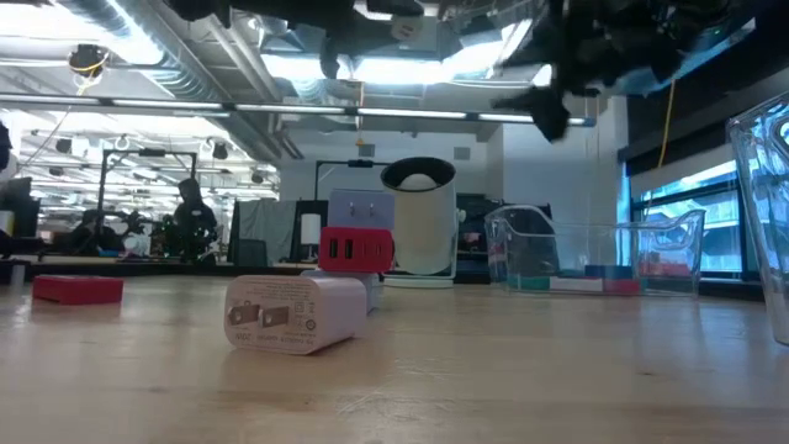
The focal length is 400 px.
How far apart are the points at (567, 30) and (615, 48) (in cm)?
7.2
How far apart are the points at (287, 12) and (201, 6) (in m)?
0.090
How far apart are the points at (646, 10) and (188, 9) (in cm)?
51.8
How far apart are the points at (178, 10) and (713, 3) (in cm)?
55.9
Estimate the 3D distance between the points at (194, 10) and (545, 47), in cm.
37.4
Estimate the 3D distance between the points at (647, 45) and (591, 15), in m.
0.107
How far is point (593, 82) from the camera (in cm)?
47.3
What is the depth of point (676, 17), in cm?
44.9
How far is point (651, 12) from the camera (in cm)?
47.7
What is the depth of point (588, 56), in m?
0.449
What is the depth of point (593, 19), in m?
0.406
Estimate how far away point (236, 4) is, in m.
0.406
